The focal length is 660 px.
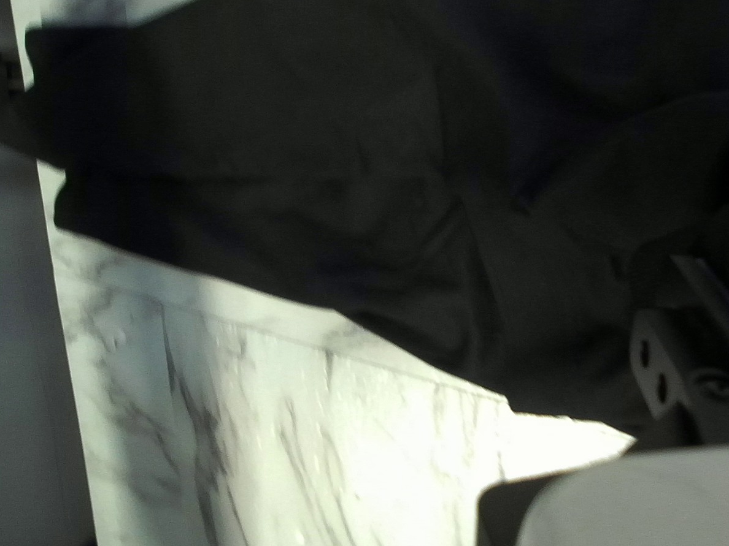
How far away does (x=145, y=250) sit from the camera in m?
0.507

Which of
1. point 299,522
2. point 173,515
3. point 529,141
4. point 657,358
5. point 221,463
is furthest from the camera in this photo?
point 173,515

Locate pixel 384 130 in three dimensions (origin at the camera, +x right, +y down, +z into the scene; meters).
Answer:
(0.011, -0.072, 0.342)

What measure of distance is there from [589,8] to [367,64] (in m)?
0.118

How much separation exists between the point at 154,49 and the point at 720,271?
15.71 inches

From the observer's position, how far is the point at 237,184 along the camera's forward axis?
43.6cm

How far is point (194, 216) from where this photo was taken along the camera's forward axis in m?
0.460

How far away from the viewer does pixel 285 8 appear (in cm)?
37.1

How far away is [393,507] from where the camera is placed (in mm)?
416

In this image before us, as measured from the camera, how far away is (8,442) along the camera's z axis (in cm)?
65.0

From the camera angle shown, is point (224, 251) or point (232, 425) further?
point (232, 425)

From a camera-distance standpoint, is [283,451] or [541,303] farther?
[283,451]

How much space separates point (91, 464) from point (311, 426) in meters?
0.330

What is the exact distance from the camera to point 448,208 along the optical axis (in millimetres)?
332

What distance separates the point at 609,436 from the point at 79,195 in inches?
16.90

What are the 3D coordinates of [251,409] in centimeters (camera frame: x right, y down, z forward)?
(-8.1, 9.9, 48.8)

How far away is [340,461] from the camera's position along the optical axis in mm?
439

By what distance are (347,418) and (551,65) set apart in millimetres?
254

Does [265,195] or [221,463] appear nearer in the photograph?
[265,195]

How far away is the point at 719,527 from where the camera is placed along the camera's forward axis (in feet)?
0.207

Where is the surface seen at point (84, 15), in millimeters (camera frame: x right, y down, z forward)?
(-200, -186, 513)

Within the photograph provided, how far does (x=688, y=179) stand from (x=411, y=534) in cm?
30.9

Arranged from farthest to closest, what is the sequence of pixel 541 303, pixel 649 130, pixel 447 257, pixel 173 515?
1. pixel 173 515
2. pixel 447 257
3. pixel 541 303
4. pixel 649 130
